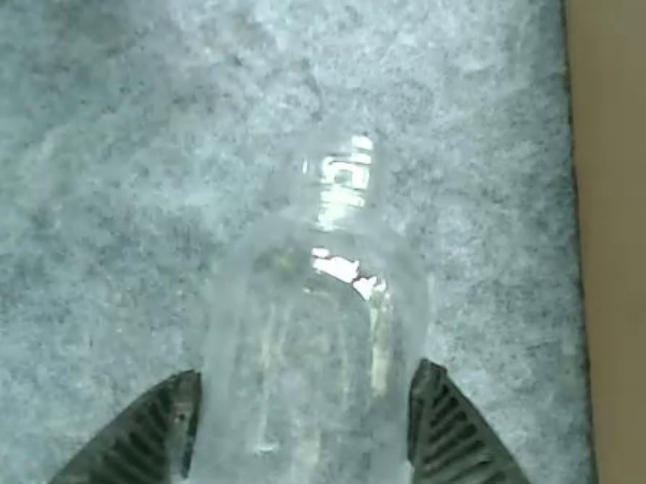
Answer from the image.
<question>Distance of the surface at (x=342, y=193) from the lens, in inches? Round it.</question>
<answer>Approximately 6 inches.</answer>
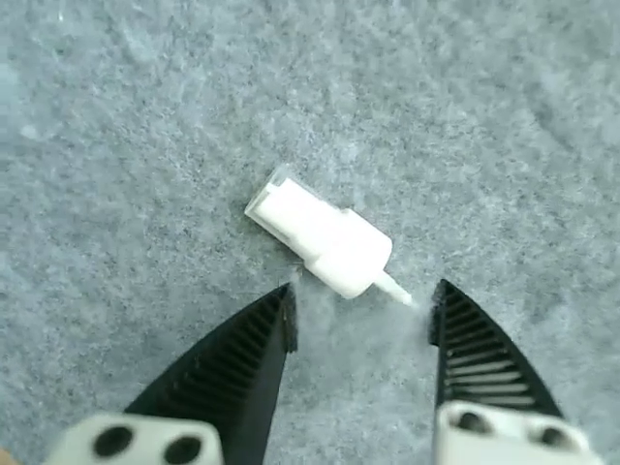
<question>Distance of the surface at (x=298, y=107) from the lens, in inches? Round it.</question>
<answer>Approximately 5 inches.</answer>
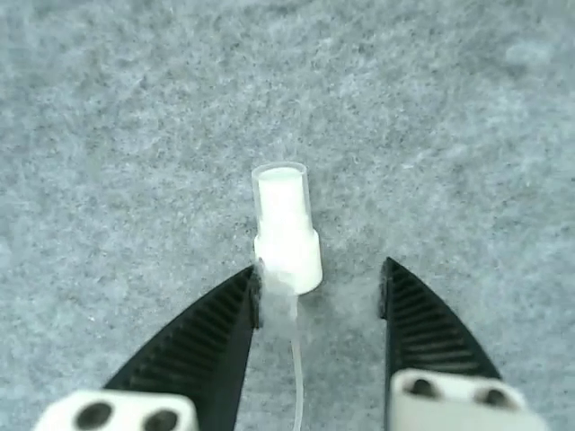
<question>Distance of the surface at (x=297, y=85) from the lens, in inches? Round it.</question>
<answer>Approximately 5 inches.</answer>
